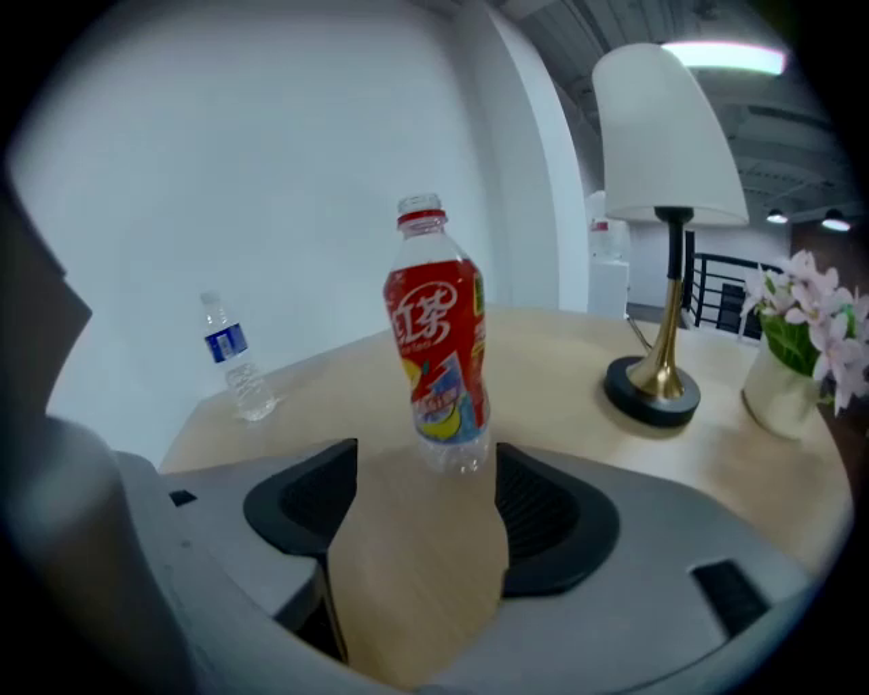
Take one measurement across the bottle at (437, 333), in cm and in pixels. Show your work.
True size ≈ 5.5 cm
Opposite edges: (394, 335), (484, 332)
Size in pixels = √((484 − 394)² + (335 − 332)²) = 90 px
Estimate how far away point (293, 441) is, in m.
0.227
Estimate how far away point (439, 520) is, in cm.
12.9
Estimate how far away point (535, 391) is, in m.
0.250
